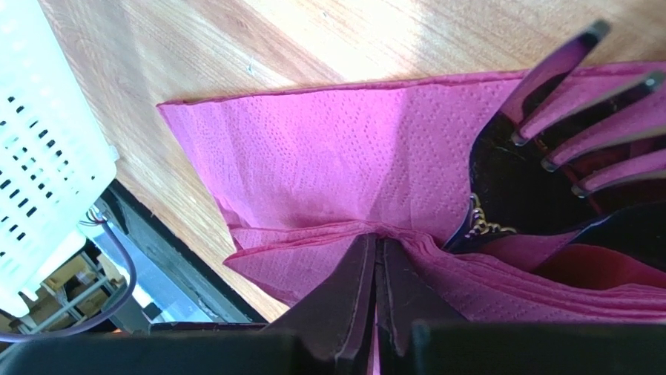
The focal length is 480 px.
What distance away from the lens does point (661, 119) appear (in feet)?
0.217

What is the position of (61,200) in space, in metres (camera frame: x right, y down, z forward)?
(-0.169, 0.008, 0.315)

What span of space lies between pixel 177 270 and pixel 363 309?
1.372ft

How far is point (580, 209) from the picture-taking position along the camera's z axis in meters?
0.084

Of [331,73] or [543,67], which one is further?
[331,73]

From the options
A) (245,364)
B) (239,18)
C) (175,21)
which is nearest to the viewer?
(245,364)

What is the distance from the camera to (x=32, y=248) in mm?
308

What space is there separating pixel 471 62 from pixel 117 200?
44.5 centimetres

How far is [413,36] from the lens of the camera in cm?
9.2

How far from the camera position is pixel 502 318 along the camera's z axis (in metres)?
0.112

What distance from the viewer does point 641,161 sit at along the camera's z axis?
0.072m

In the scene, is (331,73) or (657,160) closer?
(657,160)

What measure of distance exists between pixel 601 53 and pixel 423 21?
0.033m

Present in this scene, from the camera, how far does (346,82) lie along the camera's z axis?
0.379 ft

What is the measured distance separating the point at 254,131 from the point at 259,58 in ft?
0.098

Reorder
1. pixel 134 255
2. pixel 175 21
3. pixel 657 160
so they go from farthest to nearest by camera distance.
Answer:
pixel 134 255 → pixel 175 21 → pixel 657 160

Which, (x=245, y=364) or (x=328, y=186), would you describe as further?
(x=328, y=186)

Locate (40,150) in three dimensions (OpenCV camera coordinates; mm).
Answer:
(-160, -20, 277)

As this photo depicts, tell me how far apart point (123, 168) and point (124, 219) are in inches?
5.76

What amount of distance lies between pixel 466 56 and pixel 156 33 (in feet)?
0.424

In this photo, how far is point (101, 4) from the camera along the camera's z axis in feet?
0.639

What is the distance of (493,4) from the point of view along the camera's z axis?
0.076 meters

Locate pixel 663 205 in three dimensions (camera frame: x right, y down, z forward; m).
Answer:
(0.054, 0.003, 0.072)
